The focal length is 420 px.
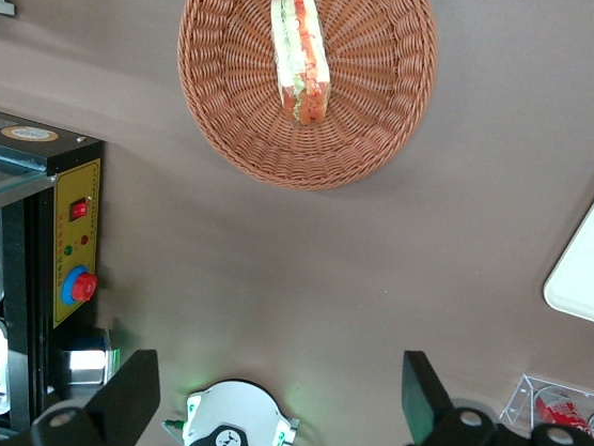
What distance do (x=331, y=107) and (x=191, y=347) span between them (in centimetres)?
46.1

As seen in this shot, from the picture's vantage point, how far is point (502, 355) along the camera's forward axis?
0.630 m

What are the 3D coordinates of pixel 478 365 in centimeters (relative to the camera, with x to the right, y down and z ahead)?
(28.8, 22.6, 64.4)

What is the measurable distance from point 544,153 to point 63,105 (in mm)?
646

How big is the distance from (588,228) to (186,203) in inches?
21.96

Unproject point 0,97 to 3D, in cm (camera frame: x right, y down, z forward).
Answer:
(-41.3, -17.5, 59.5)

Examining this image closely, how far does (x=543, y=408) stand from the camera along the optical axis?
24.10 inches

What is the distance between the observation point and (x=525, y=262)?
0.570 m

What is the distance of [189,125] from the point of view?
1.867 ft

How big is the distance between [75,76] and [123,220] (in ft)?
0.687

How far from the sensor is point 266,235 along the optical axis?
613mm

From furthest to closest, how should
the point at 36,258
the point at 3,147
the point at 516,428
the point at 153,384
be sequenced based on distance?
the point at 516,428 → the point at 36,258 → the point at 3,147 → the point at 153,384

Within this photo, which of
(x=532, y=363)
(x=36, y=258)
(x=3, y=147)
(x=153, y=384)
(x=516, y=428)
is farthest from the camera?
(x=516, y=428)

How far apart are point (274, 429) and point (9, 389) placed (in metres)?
0.403

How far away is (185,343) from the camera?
2.331ft

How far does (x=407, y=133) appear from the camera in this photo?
0.478 metres

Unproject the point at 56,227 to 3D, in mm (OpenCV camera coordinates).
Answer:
(-301, 5, 529)

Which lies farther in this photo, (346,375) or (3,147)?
(346,375)

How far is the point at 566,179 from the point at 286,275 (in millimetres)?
406

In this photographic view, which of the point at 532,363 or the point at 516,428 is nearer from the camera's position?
the point at 532,363

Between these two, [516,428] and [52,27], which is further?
[516,428]

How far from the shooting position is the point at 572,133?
1.637 ft

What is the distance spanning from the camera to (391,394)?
0.688 metres
